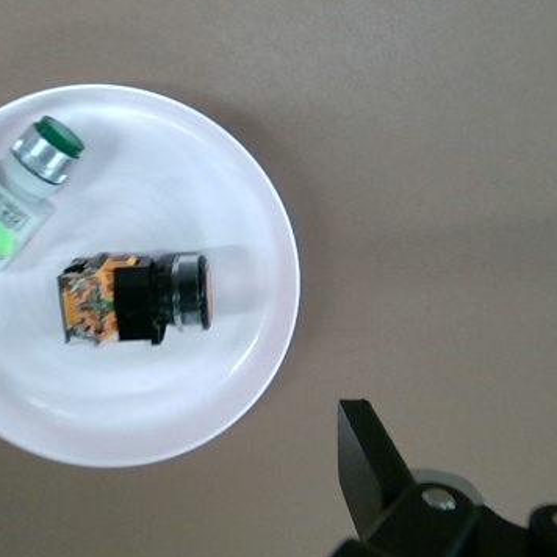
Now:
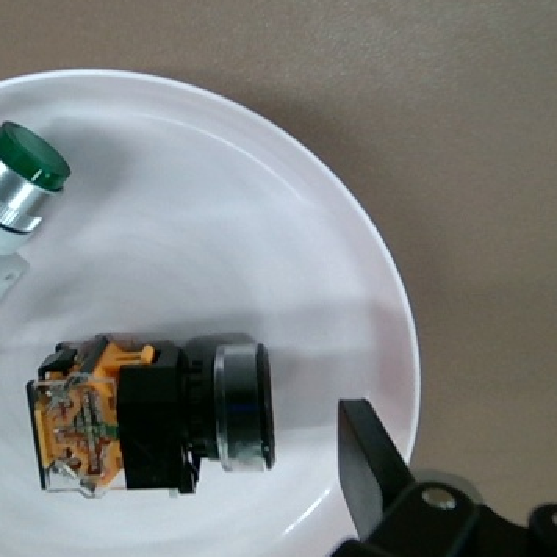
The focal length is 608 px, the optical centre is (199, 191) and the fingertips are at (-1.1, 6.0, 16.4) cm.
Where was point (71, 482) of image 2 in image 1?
[84, 338]
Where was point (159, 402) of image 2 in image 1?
[139, 286]
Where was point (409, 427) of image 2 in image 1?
[291, 317]
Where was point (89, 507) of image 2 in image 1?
[94, 359]
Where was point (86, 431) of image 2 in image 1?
[94, 305]
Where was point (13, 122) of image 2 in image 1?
[49, 116]
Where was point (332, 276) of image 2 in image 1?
[249, 219]
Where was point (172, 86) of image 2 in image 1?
[147, 95]
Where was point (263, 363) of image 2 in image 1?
[202, 266]
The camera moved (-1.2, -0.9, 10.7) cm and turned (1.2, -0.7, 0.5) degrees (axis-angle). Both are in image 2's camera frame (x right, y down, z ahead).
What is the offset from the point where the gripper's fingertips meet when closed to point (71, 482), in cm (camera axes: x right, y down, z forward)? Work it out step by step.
Match in image 1: (84, 338)
Lens distortion: small
Corrected for the turn = (84, 338) rotated by (-1.2, 0.7, -0.5) degrees = (92, 352)
Disparity in y = 352 − 482 = -130 px
Pixels from centre = 352 − 191 = 161 px
Depth = (focal length × move down − pixels from centre × move ahead) / disparity = (608 × (-0.9) − 161 × 10.7) / (-130) = (-547.2 − 1722.7) / (-130) = -2269.9 / (-130) = 17.5 cm
Right of the camera = (x − centre x) × depth / focal length = (71 − 199) × 17.5 / 608 = -3.7 cm
Down from the camera = (y − centre y) × depth / focal length = (482 − 191) × 17.5 / 608 = 8.4 cm
From the fingertips = (right, down, depth) − fingertips = (-3.7, 8.4, 17.5) − (-1.1, 6.0, 16.4) = (-2.6, 2.4, 1.1) cm
Between the fingers? no
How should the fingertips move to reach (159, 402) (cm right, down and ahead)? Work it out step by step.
Match in image 1: (139, 286)
Lens distortion: small
Corrected for the turn = (139, 286) rotated by (-1.2, 0.7, -0.5) degrees = (147, 299)
Disparity in y = 299 − 402 = -103 px
Pixels from centre = 299 − 191 = 108 px
Depth = (focal length × move down − pixels from centre × move ahead) / disparity = (608 × (-0.9) − 108 × 10.7) / (-103) = (-547.2 − 1155.6) / (-103) = -1702.8 / (-103) = 16.5 cm
Right of the camera = (x − centre x) × depth / focal length = (159 − 199) × 16.5 / 608 = -1.1 cm
Down from the camera = (y − centre y) × depth / focal length = (402 − 191) × 16.5 / 608 = 5.7 cm
From the fingertips = (right, down, depth) − fingertips = (-1.1, 5.7, 16.5) − (-1.1, 6.0, 16.4) = (0.0, -0.3, 0.1) cm
Between the fingers? yes
